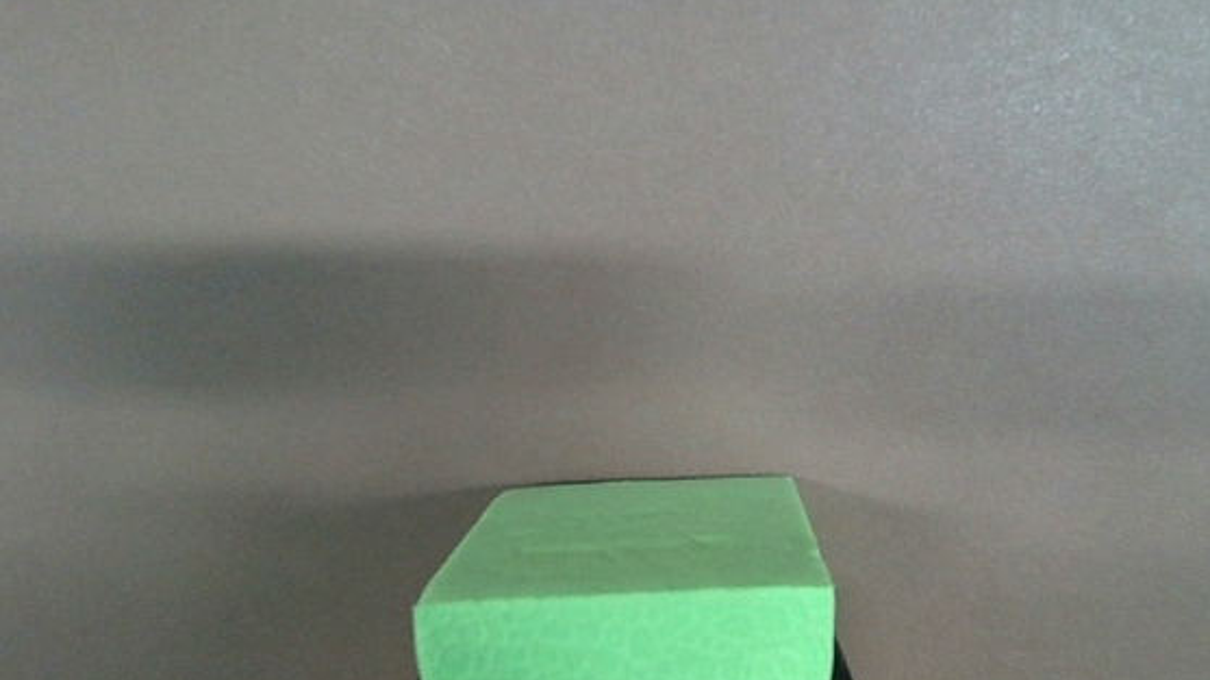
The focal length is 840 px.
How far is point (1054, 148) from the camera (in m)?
0.16
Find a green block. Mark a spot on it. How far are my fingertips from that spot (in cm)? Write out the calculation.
Where the fingertips would meet: at (645, 650), depth ≈ 16.4 cm
Green block: at (624, 639), depth ≈ 11.9 cm
Ahead = object depth - fingertip depth = 11.9 - 16.4 = -4.5 cm
Right of the fingertips ≈ 0.0 cm
Down from the fingertips ≈ -1.8 cm
Straight-line distance = sqrt(ahead^2 + right^2 + down^2) = sqrt((-4.5)^2 + 0.0^2 + (-1.8)^2) = 4.8 cm
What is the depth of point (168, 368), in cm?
17.9
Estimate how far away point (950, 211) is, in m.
0.17
